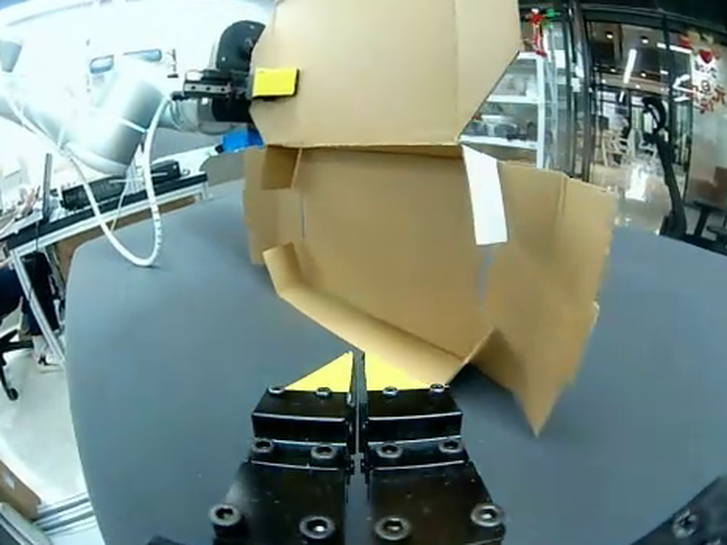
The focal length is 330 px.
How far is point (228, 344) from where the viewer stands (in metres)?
0.251

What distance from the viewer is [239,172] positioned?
1.827m

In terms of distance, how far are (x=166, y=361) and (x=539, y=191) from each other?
0.933 ft

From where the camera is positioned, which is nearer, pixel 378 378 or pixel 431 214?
pixel 378 378

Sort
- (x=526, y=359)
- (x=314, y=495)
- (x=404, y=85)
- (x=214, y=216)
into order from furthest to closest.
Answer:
(x=214, y=216), (x=526, y=359), (x=404, y=85), (x=314, y=495)

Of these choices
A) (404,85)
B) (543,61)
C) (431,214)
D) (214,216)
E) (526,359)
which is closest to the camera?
(404,85)

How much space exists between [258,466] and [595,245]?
5.56 inches

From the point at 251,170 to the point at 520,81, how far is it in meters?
2.696

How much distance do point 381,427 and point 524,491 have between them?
0.116m

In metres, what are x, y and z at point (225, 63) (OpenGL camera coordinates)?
(-0.138, 0.204, -0.256)

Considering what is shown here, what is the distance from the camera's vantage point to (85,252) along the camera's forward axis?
451 mm

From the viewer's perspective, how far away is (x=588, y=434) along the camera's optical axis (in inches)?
5.68

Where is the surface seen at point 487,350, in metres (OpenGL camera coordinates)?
(0.082, -0.053, -0.204)

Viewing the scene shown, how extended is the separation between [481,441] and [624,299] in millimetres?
229

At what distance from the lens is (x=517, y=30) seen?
0.301 ft

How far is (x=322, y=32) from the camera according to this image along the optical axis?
0.183 metres

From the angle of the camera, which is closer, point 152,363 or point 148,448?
point 148,448

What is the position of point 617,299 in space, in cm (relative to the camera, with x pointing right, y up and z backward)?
(25.5, -3.4, -25.8)

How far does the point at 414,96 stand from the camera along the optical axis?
0.146 metres

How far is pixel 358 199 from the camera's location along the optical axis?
0.254m

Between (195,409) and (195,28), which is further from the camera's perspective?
(195,28)

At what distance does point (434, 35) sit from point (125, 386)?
0.308m

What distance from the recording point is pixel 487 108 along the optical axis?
252.3 centimetres
